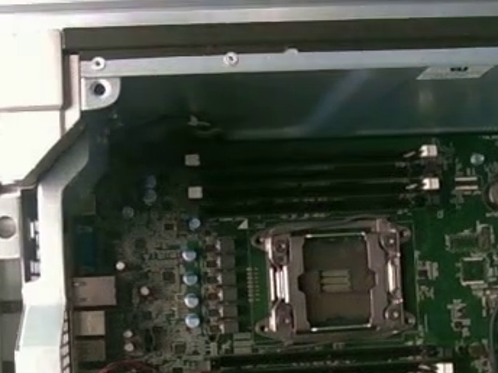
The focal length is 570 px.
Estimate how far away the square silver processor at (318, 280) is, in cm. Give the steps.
Physical span ≈ 8.4 cm
Opposite edges: (269, 284), (401, 276)
Apparent span = √((401 − 269)² + (284 − 276)²) = 132 px
Depth = focal length × physical span / apparent span = 570 × 8.4 / 132 = 36.3 cm
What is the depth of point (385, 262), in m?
0.362
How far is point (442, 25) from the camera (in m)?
0.224
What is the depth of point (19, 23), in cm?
38.6
